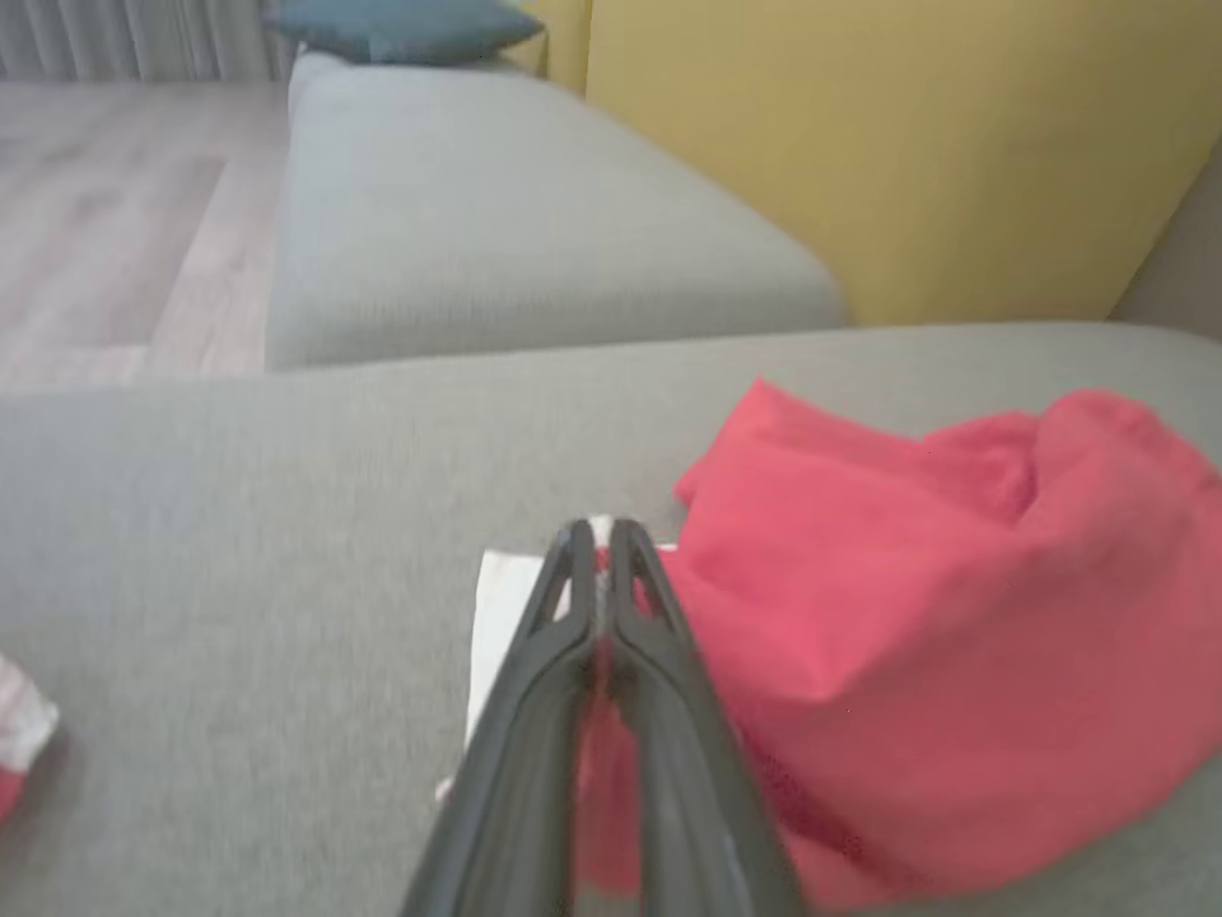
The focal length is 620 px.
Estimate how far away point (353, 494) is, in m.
0.256
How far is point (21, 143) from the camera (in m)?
1.848
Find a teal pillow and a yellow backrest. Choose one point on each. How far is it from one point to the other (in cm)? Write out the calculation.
Teal pillow: at (437, 33), depth ≈ 131.9 cm
Yellow backrest: at (962, 138), depth ≈ 55.1 cm
Gap in the image plane ≈ 95.1 cm
Depth gap = 131.9 - 55.1 = 76.8 cm
Straight-line distance = sqrt(gap in the image plane^2 + depth gap^2) = sqrt(95.1^2 + 76.8^2) = 122.2 cm
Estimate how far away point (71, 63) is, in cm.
258.8
